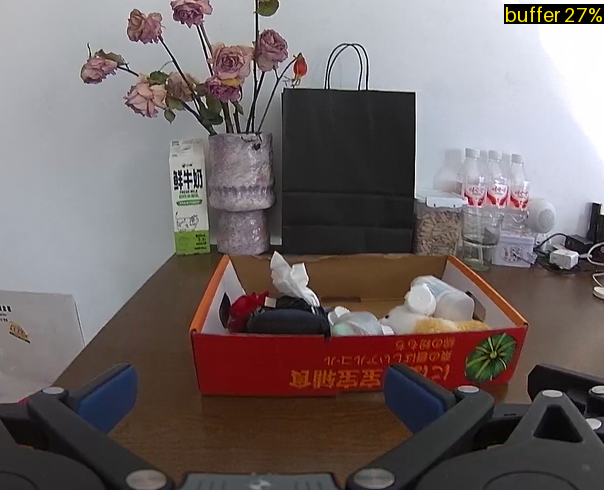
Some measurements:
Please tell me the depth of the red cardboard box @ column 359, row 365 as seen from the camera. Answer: It's 0.333 meters away.
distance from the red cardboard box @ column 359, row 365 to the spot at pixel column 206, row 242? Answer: That's roughly 0.521 meters.
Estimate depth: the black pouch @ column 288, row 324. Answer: Estimated at 0.328 meters.
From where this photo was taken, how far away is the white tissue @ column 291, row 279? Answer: About 0.412 meters.
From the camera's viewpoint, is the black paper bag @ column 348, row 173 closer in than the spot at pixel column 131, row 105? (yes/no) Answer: no
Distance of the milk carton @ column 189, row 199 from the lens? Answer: About 0.746 meters from the camera.
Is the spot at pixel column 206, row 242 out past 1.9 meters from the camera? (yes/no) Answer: no
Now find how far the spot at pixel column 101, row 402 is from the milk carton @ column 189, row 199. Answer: It comes to 0.680 meters.
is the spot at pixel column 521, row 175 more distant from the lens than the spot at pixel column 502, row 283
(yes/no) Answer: yes
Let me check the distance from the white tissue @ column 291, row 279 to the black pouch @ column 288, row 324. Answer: ~0.089 meters
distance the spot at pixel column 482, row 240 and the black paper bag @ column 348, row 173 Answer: It's about 0.301 meters.
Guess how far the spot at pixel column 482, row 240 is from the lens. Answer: Depth: 0.726 meters.
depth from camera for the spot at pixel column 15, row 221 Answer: I'd say 0.855 meters.
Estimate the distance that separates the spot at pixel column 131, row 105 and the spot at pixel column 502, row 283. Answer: Approximately 0.708 meters.
